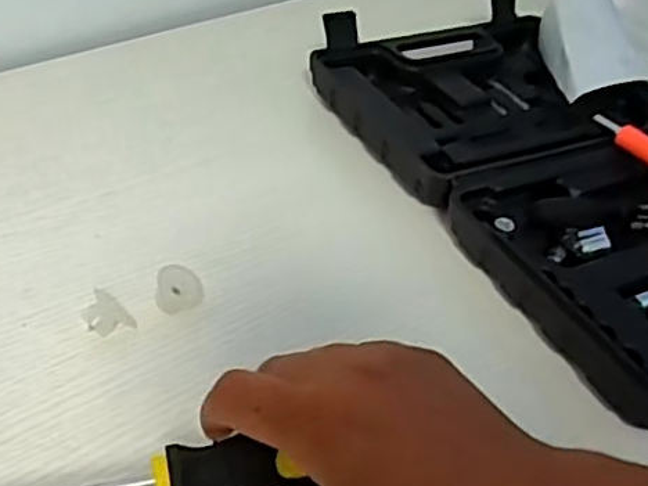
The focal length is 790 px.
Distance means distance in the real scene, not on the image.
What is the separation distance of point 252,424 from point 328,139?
30.3 cm

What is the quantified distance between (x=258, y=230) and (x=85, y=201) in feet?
0.34

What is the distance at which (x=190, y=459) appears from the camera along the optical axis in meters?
0.28

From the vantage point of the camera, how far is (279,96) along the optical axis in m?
0.56

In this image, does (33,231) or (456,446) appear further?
(33,231)

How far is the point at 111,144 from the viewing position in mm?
505

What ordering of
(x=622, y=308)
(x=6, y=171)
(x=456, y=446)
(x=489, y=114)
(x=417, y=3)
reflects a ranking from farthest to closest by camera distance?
(x=417, y=3) → (x=489, y=114) → (x=6, y=171) → (x=622, y=308) → (x=456, y=446)

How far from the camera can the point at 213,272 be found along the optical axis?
42.5cm

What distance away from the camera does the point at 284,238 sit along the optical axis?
1.493ft

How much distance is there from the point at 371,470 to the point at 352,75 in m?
0.35

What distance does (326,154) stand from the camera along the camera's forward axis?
525 millimetres

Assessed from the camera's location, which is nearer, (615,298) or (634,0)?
(615,298)

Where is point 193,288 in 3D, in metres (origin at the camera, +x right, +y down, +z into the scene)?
(-0.067, 0.023, 0.401)

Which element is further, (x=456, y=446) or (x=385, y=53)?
(x=385, y=53)

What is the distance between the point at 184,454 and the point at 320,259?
0.18m

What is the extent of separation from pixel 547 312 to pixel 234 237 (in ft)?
0.57

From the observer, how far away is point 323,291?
42.5 centimetres

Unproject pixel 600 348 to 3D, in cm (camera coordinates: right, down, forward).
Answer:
(12.6, 4.8, 36.9)

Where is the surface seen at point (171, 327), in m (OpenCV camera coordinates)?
(-0.076, 0.042, 0.389)

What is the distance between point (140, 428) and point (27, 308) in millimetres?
99

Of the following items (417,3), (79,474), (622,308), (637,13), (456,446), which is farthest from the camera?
(637,13)

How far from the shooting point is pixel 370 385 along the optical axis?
26.1cm

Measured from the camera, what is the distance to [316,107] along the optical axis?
55.8 cm
